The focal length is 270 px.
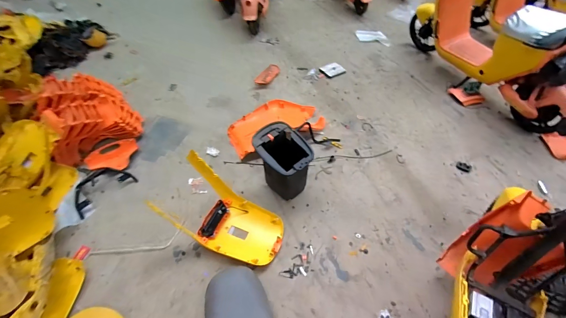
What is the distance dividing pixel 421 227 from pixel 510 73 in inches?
49.39

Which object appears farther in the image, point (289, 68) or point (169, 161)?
point (289, 68)

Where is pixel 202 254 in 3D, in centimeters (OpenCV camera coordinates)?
(-38.8, 46.0, 131.6)

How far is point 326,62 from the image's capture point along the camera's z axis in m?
2.380

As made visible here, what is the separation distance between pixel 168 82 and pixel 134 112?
1.154ft

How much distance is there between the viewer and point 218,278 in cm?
120.5

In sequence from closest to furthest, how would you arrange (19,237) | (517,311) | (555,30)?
(517,311)
(19,237)
(555,30)

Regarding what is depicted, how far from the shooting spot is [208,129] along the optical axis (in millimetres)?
1818

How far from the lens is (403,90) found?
218.3 cm

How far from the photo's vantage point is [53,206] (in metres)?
1.258

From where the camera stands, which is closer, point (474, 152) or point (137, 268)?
point (137, 268)

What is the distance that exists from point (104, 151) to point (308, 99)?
1387 millimetres

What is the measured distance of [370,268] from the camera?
4.298 feet

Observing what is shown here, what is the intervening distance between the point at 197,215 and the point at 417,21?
8.012ft

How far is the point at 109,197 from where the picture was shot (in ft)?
4.798

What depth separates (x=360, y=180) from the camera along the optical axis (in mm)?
1620

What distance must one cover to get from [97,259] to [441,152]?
1999 millimetres

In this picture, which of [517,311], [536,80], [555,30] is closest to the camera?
[517,311]

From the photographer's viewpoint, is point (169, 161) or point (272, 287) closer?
point (272, 287)

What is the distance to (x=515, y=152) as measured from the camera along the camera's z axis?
1763 millimetres

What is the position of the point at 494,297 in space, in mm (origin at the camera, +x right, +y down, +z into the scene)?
(779, 510, 1009)

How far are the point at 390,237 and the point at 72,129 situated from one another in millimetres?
1735

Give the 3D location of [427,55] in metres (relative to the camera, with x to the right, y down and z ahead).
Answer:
(1.303, -0.937, 2.477)
